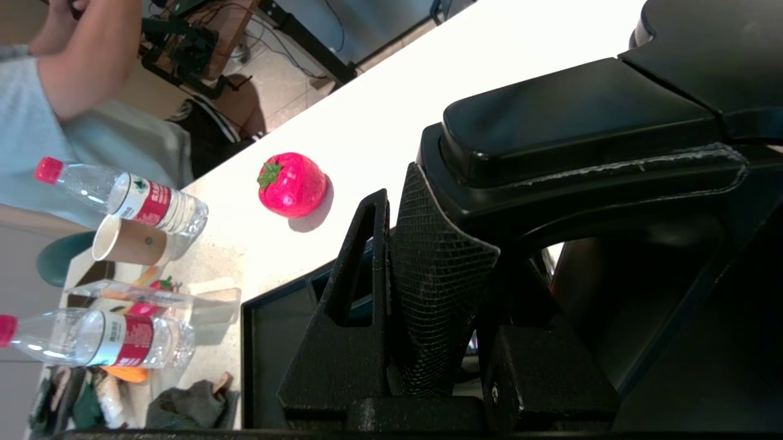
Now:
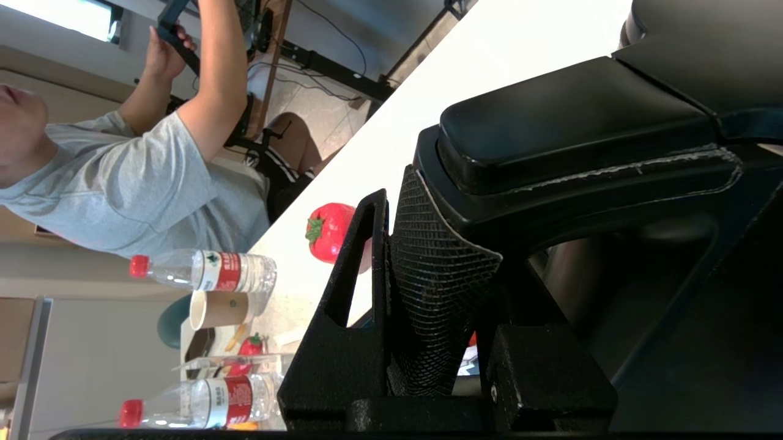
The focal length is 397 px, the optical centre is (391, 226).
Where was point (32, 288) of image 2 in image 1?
out of view
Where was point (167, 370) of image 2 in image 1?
[33, 313]
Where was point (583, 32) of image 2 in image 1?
[579, 47]
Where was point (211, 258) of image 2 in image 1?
[139, 184]
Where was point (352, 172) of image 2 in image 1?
[318, 130]
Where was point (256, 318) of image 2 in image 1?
[171, 262]
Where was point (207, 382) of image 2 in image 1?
[103, 314]
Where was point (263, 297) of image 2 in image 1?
[184, 242]
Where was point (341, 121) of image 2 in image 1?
[298, 98]
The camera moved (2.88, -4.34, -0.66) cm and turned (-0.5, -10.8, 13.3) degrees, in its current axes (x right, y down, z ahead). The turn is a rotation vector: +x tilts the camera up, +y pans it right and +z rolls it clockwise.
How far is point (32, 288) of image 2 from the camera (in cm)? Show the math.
Same point in image 1: out of view, so can't triangulate
Estimated depth ≈ 172.9 cm
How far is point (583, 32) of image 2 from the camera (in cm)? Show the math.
Same point in image 1: (579, 47)
Lens distortion: small
Without the rotation = (579, 47) rotated by (0.5, 10.8, -13.3) degrees = (626, -29)
Disparity in y = -29 − 32 = -61 px
Pixels from centre = -29 − 226 = -255 px
Depth = (focal length × move down − pixels from centre × move ahead) / disparity = (397 × (-4.34) − (-255) × (-0.66)) / (-61) = (-1722.98 − 168.3) / (-61) = -1891.28 / (-61) = 31.0 cm
